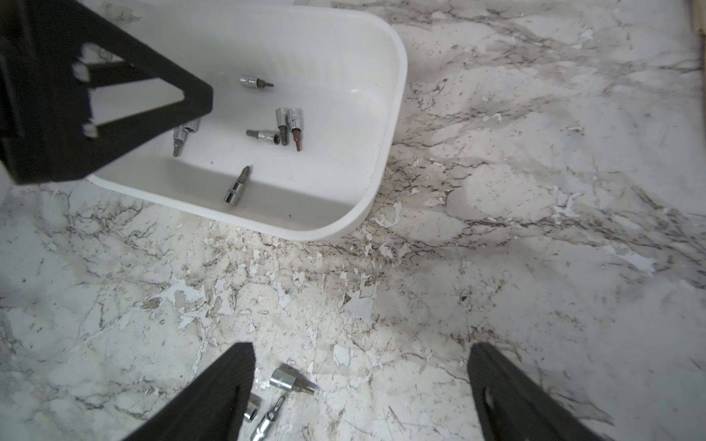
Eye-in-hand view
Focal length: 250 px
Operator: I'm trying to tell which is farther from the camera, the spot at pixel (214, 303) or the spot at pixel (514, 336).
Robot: the spot at pixel (214, 303)
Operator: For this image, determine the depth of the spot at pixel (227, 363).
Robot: 8 cm
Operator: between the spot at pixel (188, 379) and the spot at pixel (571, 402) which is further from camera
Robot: the spot at pixel (188, 379)
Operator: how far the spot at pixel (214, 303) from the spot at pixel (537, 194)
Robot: 28 cm
